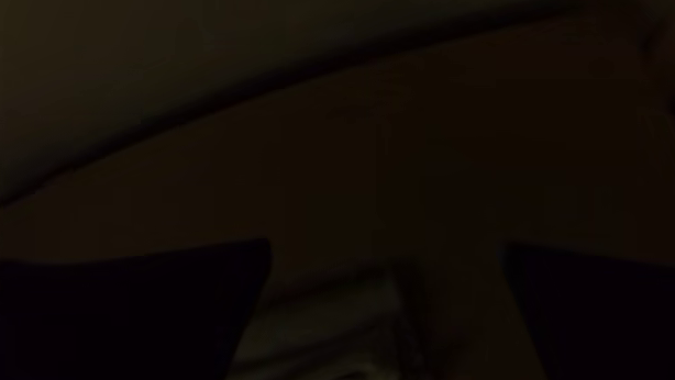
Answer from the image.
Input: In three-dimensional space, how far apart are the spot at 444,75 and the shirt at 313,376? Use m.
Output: Straight line: 0.269 m.
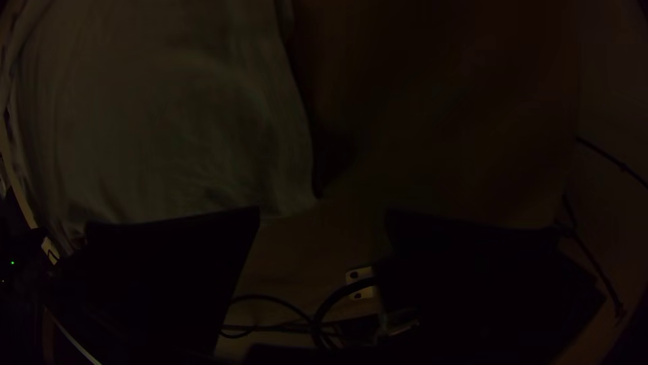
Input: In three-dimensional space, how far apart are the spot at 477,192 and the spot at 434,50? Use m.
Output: Straight line: 0.125 m.
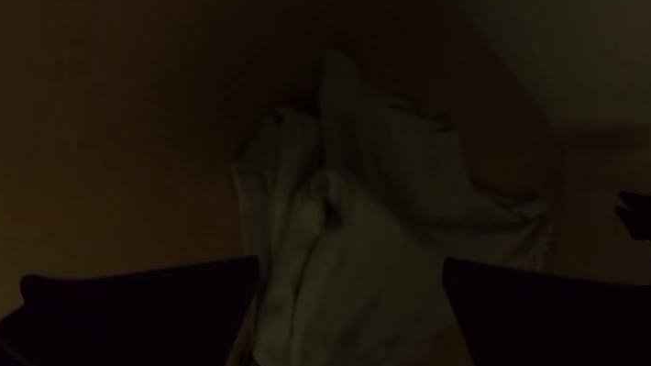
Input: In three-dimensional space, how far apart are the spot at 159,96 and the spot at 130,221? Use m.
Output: Straight line: 0.070 m.
